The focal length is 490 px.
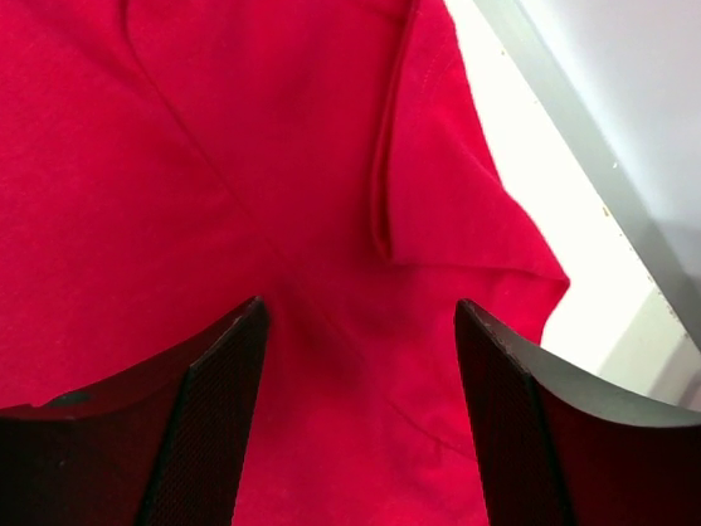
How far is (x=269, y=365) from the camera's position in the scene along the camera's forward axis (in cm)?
15.8

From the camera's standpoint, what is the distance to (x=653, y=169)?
0.230 metres

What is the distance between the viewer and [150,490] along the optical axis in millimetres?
75

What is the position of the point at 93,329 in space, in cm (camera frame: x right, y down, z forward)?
(-7.0, 1.8, 13.6)

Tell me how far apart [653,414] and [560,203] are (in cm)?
15.3

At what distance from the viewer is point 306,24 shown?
0.150m

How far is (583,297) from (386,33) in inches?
5.55

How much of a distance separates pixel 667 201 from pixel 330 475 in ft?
0.683

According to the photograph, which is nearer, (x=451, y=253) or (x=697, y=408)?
(x=451, y=253)

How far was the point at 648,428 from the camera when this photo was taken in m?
0.050

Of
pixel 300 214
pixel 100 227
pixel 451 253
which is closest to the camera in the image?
pixel 100 227

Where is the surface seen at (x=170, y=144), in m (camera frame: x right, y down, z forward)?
(-0.050, -0.033, 0.138)

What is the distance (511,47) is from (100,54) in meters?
0.153

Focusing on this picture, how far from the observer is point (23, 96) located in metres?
0.123

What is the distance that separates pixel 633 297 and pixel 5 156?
24.9 cm

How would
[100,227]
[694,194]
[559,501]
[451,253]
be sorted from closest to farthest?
[559,501] → [100,227] → [451,253] → [694,194]

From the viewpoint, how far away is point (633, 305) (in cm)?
23.1

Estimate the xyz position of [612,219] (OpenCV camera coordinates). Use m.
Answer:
(0.119, -0.020, 0.218)

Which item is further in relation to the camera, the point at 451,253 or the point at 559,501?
the point at 451,253

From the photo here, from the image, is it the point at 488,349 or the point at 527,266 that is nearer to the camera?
the point at 488,349

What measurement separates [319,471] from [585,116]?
0.195 metres

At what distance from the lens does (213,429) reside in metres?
0.103

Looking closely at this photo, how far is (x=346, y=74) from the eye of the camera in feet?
0.515
